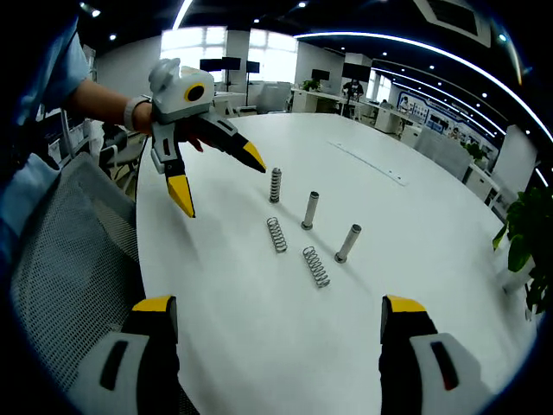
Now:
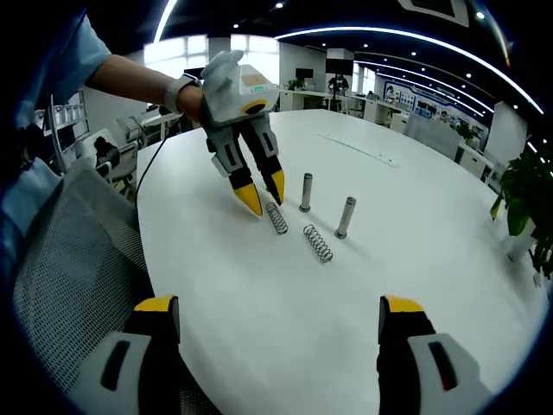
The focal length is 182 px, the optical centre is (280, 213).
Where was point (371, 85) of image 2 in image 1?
[385, 93]
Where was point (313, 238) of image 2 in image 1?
[312, 261]
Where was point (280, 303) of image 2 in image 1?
[271, 325]
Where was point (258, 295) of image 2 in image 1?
[251, 315]
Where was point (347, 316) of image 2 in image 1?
[336, 344]
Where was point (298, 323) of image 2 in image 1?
[287, 347]
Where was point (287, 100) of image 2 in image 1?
[300, 100]
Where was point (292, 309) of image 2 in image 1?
[283, 332]
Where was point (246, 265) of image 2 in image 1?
[241, 283]
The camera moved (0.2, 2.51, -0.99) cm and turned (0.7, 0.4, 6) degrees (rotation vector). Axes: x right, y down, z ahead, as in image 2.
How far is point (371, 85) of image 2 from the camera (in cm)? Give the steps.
Match in image 1: (385, 93)
Lens distortion: too large to triangulate
Depth ≈ 510.4 cm
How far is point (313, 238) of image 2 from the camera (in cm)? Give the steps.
Match in image 1: (312, 261)
Lens distortion: small
Corrected for the turn = (312, 261) rotated by (-0.7, -0.4, -6) degrees = (316, 260)
Disparity in y = 260 - 238 = 22 px
Pixels from centre = 260 - 213 = 47 px
Depth = (focal length * move down - pixels from centre * move ahead) / disparity = (182 * 2.51 - 47 * (-0.99)) / 22 = (456.82 - (-46.53)) / 22 = 503.35 / 22 = 22.9 cm
